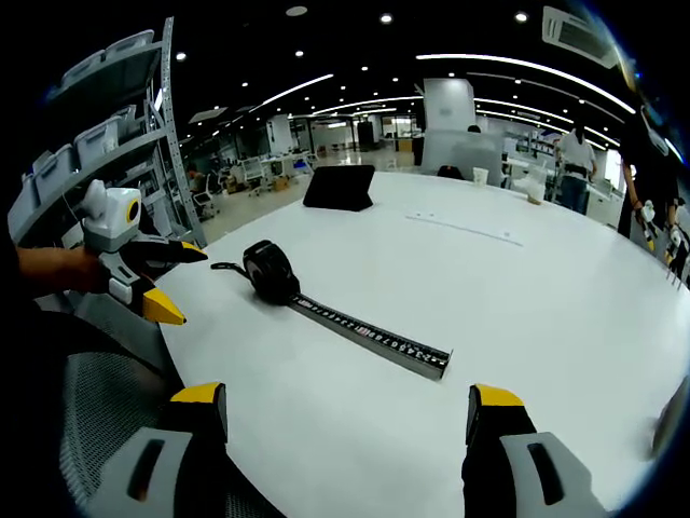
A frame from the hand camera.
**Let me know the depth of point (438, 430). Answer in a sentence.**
The distance from the camera to point (438, 430) is 0.158 m.

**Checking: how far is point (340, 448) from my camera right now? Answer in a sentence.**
The z-distance from the camera to point (340, 448) is 0.157 m.

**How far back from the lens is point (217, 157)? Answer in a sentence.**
Relative to the camera, point (217, 157) sits at a depth of 4.619 m.

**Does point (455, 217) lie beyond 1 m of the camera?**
no

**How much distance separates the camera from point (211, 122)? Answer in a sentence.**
The depth of point (211, 122) is 4.048 m.

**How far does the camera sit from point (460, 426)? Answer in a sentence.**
The z-distance from the camera to point (460, 426) is 0.155 m.

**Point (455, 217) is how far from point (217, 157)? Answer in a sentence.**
Taking depth into account, point (217, 157) and point (455, 217) are 6.183 m apart.

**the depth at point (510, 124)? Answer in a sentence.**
Along the camera's viewing axis, point (510, 124) is 3.689 m out.

